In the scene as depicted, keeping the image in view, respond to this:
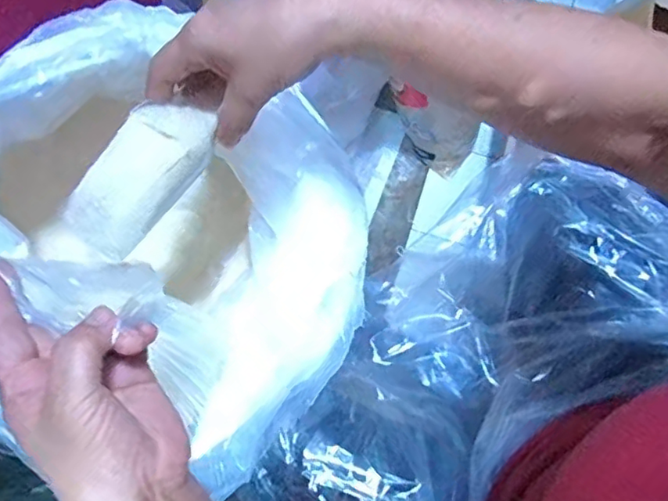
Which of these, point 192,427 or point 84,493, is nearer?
point 84,493

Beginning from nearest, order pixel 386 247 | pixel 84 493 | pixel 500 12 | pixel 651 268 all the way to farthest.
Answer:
pixel 84 493 → pixel 500 12 → pixel 651 268 → pixel 386 247

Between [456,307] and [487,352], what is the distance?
0.188ft

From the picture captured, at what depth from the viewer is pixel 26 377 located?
27.5 cm

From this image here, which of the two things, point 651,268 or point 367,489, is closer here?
point 367,489

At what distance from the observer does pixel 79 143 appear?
582 mm

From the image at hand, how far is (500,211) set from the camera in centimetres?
63.0

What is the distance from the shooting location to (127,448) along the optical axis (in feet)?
0.846

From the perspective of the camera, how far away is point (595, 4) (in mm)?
1288

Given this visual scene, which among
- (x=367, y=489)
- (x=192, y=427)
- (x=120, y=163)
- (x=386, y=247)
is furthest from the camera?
(x=386, y=247)

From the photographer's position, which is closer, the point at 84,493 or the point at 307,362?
the point at 84,493

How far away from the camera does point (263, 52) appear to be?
0.310 m

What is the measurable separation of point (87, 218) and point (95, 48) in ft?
0.543

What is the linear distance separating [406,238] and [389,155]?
162 mm

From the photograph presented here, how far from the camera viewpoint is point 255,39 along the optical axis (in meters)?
0.308

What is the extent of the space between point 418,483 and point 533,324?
0.195 metres

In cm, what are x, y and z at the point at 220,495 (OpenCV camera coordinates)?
(-8.9, 19.1, 43.5)

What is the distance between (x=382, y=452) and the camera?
1.573ft

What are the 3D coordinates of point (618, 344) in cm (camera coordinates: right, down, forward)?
(25.3, 8.3, 49.5)

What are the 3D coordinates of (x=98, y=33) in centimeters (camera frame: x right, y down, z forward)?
(-18.2, -16.8, 43.1)

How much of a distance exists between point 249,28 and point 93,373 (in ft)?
0.647

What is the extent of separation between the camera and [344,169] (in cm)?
46.7

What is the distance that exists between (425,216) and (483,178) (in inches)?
16.56
